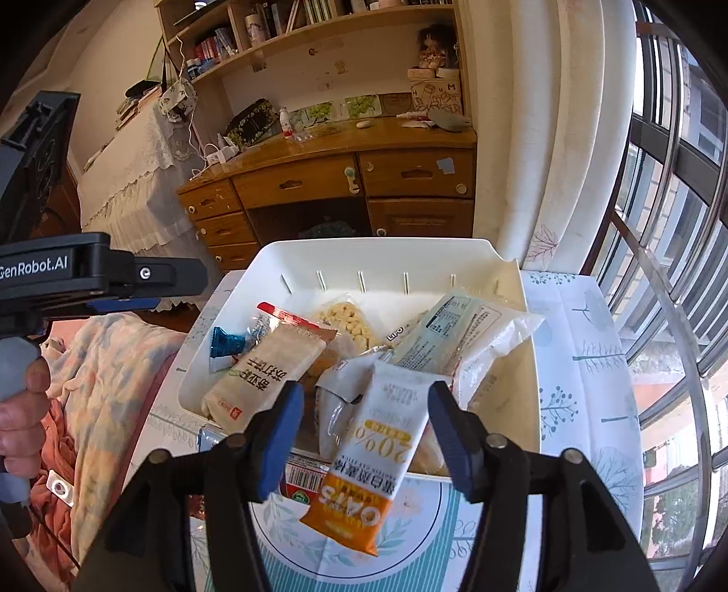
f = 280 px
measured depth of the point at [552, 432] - 21.4 cm.
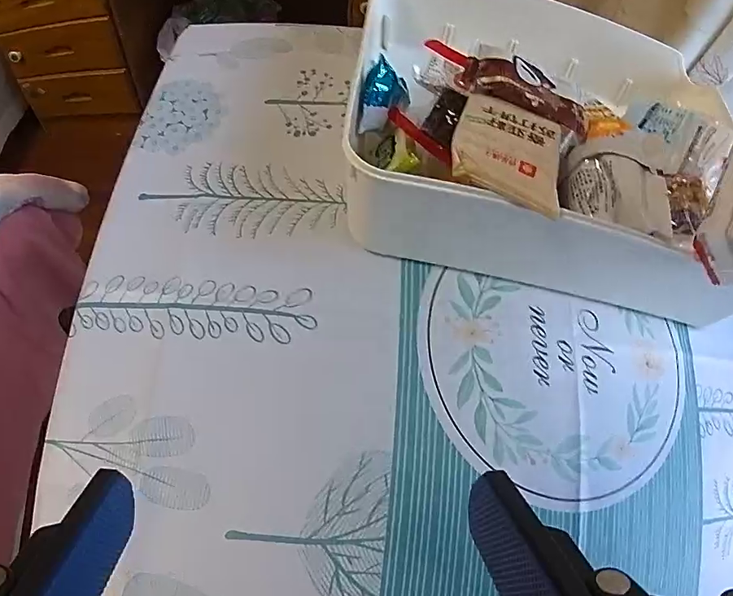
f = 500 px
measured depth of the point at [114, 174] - 109.0 cm.
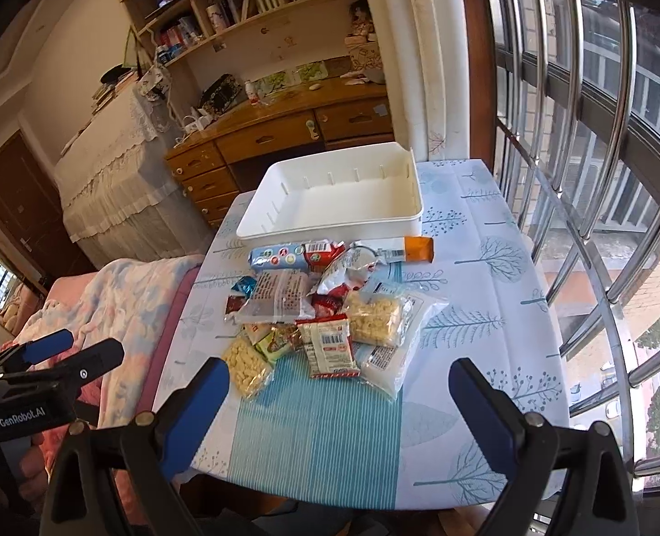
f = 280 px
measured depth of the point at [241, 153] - 115.1 cm.
